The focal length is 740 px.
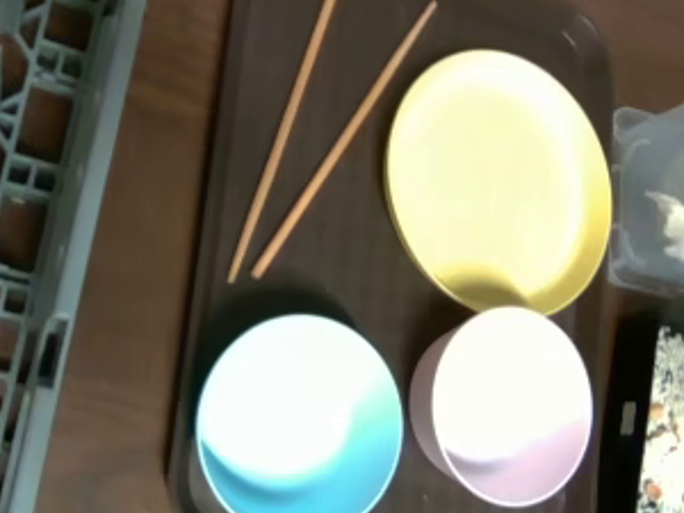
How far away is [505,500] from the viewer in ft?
1.555

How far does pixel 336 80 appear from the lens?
49.6 centimetres

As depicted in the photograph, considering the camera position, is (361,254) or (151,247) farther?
(361,254)

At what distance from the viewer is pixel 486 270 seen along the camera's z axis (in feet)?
1.718

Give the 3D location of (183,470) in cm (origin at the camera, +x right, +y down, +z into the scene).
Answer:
(-9.0, 12.2, 40.7)

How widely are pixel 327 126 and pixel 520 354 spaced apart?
194 mm

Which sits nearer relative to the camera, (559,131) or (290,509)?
(290,509)

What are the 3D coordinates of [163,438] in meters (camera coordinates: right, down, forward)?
(-0.102, 0.104, 0.408)

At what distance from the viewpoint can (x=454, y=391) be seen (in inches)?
18.79

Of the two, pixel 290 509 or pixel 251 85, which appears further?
pixel 251 85

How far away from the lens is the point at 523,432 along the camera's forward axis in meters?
0.498

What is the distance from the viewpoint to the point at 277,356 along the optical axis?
16.70 inches

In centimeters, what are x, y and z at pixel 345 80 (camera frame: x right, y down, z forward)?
(0.1, -11.5, 49.9)

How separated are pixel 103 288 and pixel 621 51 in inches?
17.72

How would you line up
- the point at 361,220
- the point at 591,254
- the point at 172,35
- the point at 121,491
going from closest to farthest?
the point at 121,491
the point at 172,35
the point at 361,220
the point at 591,254

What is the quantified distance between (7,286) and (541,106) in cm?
38.9

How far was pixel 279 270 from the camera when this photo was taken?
455mm

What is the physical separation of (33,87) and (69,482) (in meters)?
0.218

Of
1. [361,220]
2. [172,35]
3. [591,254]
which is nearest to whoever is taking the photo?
[172,35]

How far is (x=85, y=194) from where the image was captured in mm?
314

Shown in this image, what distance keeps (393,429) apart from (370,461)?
23 mm

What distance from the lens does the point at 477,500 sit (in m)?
0.494

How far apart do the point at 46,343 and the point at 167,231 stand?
13.6cm
